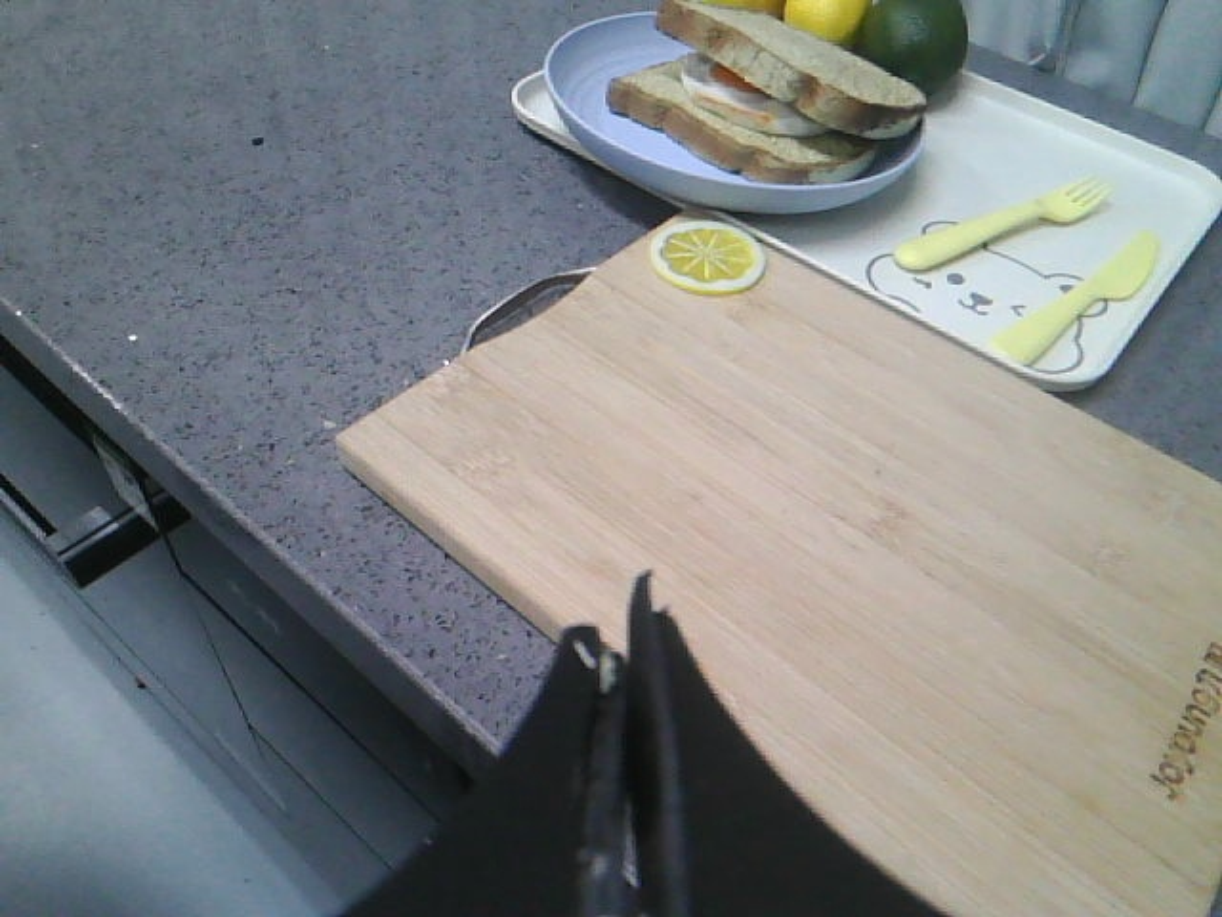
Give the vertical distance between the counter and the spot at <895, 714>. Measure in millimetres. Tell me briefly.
It's 18 mm up.

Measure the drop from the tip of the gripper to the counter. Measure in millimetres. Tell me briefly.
The tips are 193 mm up.

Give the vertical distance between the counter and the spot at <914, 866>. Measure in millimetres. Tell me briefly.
It's 17 mm up.

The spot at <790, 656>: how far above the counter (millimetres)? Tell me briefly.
Its height is 17 mm.

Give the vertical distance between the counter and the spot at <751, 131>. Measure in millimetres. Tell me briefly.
It's 37 mm up.

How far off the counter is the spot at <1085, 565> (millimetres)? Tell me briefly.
It's 17 mm up.

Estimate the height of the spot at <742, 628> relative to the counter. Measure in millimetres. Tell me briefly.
It's 17 mm up.

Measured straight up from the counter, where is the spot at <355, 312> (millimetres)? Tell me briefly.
Its height is 0 mm.

